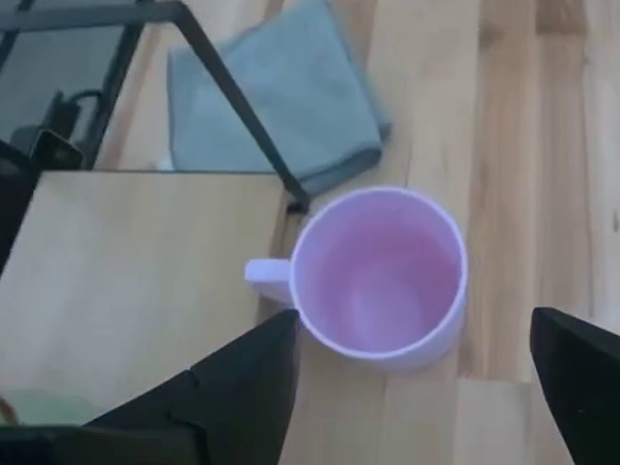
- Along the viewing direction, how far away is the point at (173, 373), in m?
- 0.284 meters
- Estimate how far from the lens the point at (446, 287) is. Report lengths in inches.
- 11.3 inches
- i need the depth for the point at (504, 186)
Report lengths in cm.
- 31.2 centimeters
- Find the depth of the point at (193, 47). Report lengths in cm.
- 20.8 centimeters
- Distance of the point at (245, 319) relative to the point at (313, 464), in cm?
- 9.8 centimeters
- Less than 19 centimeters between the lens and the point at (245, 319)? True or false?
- false
